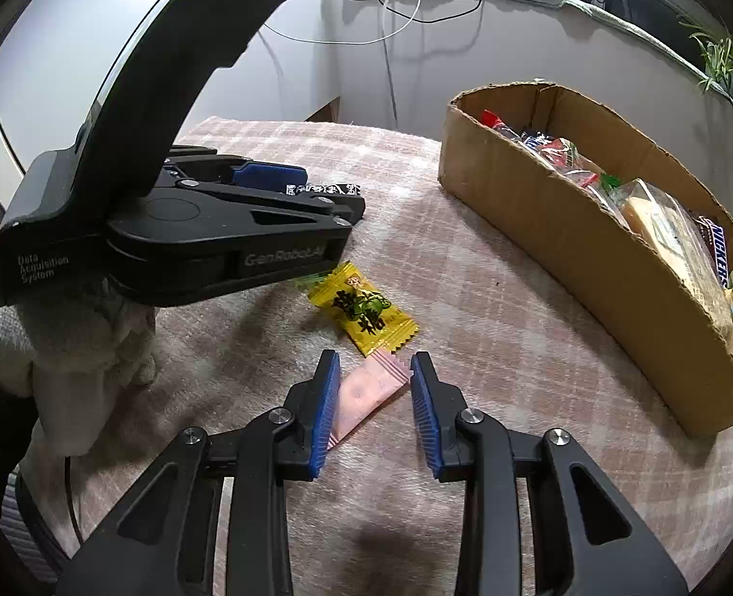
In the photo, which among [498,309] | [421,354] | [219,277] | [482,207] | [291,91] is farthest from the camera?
[291,91]

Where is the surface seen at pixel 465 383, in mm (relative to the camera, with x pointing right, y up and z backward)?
(43, -37, -119)

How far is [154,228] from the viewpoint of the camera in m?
0.055

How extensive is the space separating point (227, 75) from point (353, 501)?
1.612 feet

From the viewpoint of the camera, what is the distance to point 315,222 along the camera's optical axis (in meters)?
0.102

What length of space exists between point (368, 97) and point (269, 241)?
0.653m

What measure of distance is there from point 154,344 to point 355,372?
0.116m

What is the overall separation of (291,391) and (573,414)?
0.123 metres

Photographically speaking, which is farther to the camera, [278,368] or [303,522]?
[278,368]

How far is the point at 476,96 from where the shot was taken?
141 mm

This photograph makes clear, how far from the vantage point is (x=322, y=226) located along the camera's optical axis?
0.321ft

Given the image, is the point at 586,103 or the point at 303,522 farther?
the point at 586,103

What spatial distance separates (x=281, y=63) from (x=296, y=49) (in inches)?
2.05

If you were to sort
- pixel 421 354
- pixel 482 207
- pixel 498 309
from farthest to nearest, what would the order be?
pixel 482 207 → pixel 498 309 → pixel 421 354

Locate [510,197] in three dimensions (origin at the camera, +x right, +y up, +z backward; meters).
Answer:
(0.073, 0.050, -0.131)

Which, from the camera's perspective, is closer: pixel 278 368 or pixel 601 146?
pixel 278 368

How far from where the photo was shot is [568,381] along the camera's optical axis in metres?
0.112

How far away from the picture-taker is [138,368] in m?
0.108

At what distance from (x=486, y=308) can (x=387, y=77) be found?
597 millimetres

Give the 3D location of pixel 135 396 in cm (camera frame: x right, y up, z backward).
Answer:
(-12.6, -5.6, -11.8)

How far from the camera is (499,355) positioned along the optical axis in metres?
0.124

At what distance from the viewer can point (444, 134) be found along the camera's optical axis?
14.8 cm

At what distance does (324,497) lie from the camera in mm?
97
